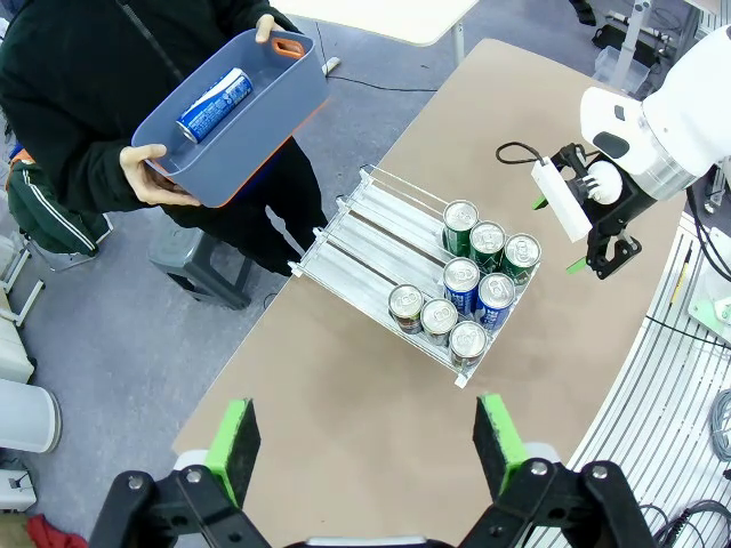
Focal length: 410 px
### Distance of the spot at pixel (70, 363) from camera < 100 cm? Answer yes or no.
no

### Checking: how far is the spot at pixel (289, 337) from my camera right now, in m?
around 0.732 m

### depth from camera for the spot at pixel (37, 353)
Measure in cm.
around 195.0 cm

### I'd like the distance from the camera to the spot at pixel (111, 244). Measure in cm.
around 209.2 cm

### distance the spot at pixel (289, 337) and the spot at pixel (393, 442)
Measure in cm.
around 26.3 cm

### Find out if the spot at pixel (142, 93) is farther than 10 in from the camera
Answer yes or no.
yes

